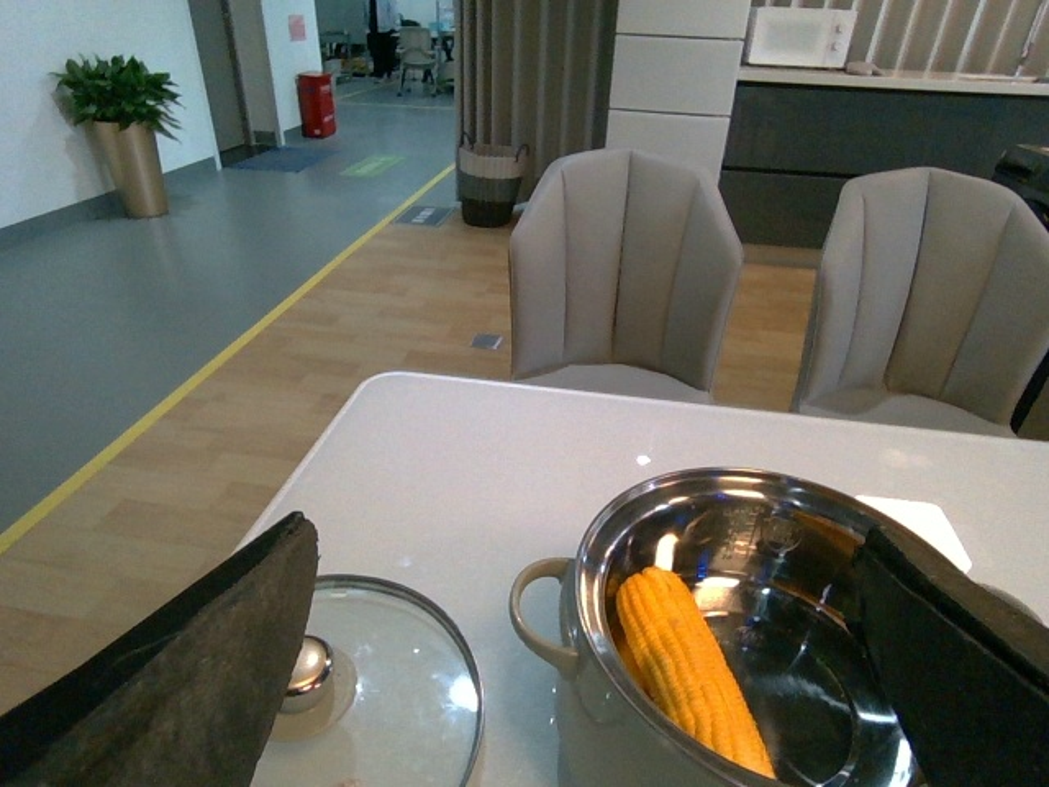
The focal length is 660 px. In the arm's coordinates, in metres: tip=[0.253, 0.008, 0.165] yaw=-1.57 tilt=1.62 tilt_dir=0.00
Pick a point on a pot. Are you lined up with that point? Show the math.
Pot: pixel (631, 722)
Where the gripper would land if lowered vertically: below the picture
Offset right in the picture ≈ 0.054 m
Offset up in the picture ≈ 0.135 m
Picture right, in the arm's axes = (cos(yaw), sin(yaw)) = (cos(-1.57), sin(-1.57)) = (0.001, -1.000)
Picture up, in the arm's axes = (-sin(yaw), cos(yaw)) = (1.000, 0.001)
Move = offset right × picture right + offset up × picture up = 0.054 × (0.001, -1.000) + 0.135 × (1.000, 0.001) = (0.135, -0.054) m
Target = tip + move = (0.253, 0.008) + (0.135, -0.054) = (0.388, -0.046) m
Length of the move = √(0.135² + (-0.054)²) = 0.145 m
Lined up (within 0.02 m)? 0.145 ≥ 0.02, so no
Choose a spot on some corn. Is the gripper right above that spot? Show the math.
Corn: pixel (689, 664)
Where the gripper would land if lowered vertically: below the picture
Offset right in the picture ≈ 0.094 m
Offset up in the picture ≈ 0.179 m
Picture right, in the arm's axes = (cos(yaw), sin(yaw)) = (cos(-1.57), sin(-1.57)) = (0.001, -1.000)
Picture up, in the arm's axes = (-sin(yaw), cos(yaw)) = (1.000, 0.001)
Move = offset right × picture right + offset up × picture up = 0.094 × (0.001, -1.000) + 0.179 × (1.000, 0.001) = (0.179, -0.094) m
Target = tip + move = (0.253, 0.008) + (0.179, -0.094) = (0.432, -0.086) m
Length of the move = √(0.179² + (-0.094)²) = 0.202 m
Lined up (within 0.02 m)? 0.202 ≥ 0.02, so no
